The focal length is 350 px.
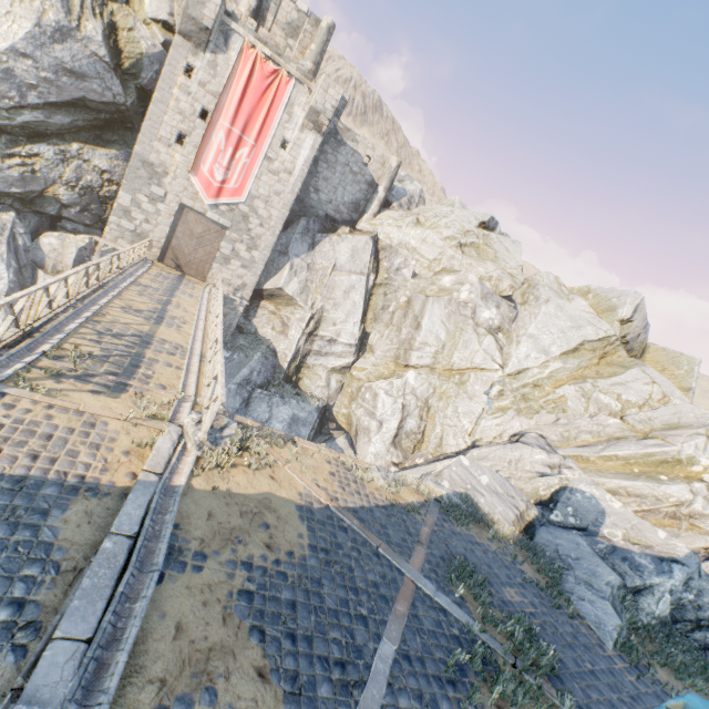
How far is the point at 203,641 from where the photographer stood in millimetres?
4457

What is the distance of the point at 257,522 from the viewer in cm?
672

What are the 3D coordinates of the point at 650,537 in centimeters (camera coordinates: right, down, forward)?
(1010, 625, 1208)

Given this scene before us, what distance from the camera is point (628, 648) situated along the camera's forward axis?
8875mm

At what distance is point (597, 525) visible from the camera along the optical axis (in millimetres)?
12664

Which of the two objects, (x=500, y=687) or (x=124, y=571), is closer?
(x=124, y=571)

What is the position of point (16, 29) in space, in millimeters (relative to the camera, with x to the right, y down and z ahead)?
(-16140, -15506, 16906)

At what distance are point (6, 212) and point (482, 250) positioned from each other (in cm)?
3084

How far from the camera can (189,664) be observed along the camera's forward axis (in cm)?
418

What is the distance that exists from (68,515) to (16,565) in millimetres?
848

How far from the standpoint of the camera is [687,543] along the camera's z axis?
1284 cm

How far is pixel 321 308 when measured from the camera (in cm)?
2573

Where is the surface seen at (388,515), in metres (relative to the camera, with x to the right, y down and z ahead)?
(0.87, 4.13, 9.09)

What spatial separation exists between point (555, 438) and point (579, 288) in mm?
12714

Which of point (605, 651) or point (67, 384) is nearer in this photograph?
point (67, 384)

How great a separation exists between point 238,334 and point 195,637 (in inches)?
884

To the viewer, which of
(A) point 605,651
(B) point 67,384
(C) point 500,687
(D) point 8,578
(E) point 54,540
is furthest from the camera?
(A) point 605,651

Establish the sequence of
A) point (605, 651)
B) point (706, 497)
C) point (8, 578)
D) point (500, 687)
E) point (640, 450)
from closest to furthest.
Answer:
point (8, 578)
point (500, 687)
point (605, 651)
point (706, 497)
point (640, 450)

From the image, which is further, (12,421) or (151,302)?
(151,302)

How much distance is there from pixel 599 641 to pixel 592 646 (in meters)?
0.53

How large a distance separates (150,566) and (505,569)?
867cm

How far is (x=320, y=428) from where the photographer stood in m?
23.5

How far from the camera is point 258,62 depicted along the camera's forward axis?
2028cm
